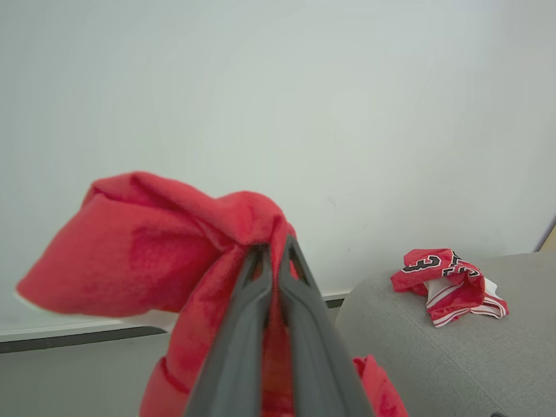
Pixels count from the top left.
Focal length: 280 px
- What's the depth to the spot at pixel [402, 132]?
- 83.2 centimetres or so.
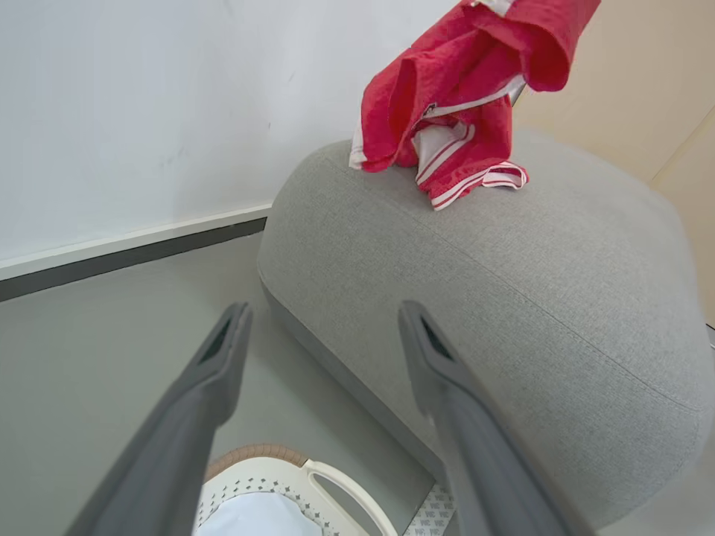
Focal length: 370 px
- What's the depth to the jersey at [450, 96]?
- 41.3 centimetres or so.
